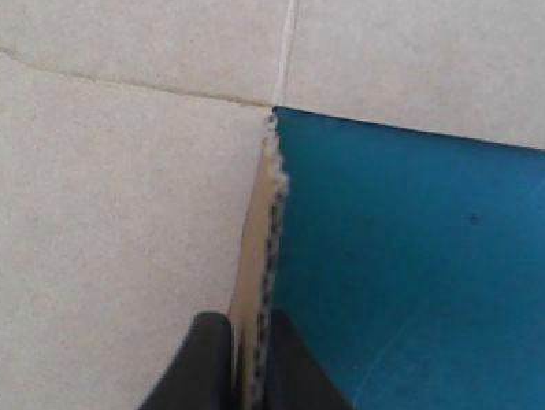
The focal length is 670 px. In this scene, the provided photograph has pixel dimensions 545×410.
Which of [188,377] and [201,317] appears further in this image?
[201,317]

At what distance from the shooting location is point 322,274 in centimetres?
16.4

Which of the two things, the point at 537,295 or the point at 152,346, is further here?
the point at 152,346

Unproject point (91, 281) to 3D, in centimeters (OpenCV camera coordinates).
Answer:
(-5.0, 2.1, 18.5)

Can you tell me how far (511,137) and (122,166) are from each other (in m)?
0.095

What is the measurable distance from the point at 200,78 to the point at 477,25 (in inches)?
2.57

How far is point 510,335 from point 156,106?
0.100 metres

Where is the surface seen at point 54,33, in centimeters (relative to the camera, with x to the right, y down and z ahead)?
(-5.8, -4.6, 17.6)

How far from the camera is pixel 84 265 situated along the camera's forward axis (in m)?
0.185

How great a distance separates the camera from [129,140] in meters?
0.176

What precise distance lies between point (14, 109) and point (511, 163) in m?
0.128

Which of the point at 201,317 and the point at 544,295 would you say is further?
the point at 544,295

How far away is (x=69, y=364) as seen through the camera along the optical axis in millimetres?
191

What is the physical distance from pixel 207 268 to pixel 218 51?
55 millimetres

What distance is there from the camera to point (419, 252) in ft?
0.515

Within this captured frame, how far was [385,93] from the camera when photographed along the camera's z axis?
0.156m

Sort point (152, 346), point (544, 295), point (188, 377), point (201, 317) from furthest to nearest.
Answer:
point (152, 346), point (544, 295), point (201, 317), point (188, 377)

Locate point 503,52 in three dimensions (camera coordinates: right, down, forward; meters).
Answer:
(0.049, -0.032, 0.147)

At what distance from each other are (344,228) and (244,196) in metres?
0.026

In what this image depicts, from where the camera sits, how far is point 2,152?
0.186 m

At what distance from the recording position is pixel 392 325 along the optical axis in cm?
16.1

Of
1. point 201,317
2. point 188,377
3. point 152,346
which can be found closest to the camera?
point 188,377

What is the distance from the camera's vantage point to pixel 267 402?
0.298ft
